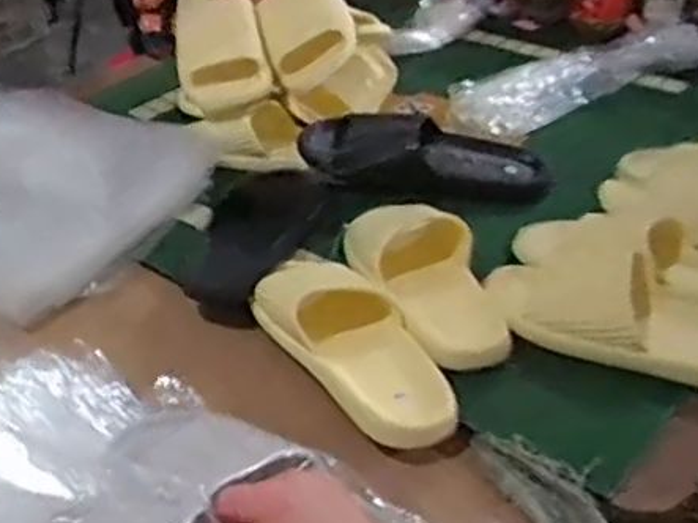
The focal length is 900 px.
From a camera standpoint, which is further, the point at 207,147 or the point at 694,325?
the point at 207,147

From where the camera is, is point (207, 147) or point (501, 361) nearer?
point (501, 361)

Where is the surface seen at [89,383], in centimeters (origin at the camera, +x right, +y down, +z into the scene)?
(-22.5, 10.6, 75.5)

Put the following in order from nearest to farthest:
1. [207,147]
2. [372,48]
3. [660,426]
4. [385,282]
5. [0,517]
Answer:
[0,517] < [660,426] < [385,282] < [207,147] < [372,48]

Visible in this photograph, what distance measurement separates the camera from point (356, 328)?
82.2 cm

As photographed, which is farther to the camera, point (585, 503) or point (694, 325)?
point (694, 325)

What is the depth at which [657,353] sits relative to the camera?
0.827 metres

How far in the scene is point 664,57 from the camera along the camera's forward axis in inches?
55.90

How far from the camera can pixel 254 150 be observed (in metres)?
1.130

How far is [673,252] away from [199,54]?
63.0 cm

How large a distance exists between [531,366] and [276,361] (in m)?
0.232

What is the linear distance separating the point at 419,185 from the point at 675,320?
1.041 ft

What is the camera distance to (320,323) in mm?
821

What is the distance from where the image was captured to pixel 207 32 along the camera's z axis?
46.55 inches

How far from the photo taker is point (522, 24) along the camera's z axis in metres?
1.653

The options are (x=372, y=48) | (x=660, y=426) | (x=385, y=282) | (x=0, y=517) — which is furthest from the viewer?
(x=372, y=48)

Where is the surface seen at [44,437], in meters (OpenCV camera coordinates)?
(-0.250, 0.145, 0.710)

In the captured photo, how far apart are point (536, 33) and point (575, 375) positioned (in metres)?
0.954

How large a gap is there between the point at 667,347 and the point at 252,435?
1.257 ft

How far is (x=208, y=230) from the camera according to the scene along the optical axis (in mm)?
975

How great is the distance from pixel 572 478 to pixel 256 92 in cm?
66.0

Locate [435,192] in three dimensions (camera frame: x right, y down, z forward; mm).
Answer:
(95, -77, 1050)

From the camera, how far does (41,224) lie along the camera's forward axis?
1008 mm
